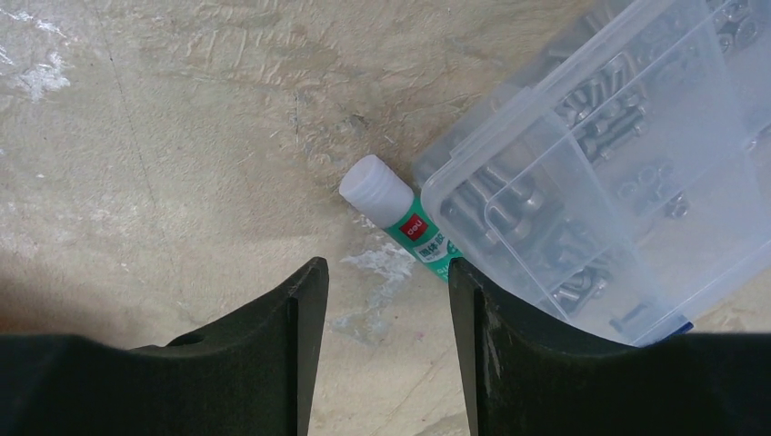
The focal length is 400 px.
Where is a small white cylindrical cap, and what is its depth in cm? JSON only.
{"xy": [373, 188], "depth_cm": 14.4}
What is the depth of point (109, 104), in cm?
12.8
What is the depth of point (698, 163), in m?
0.184
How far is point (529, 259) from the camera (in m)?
0.185
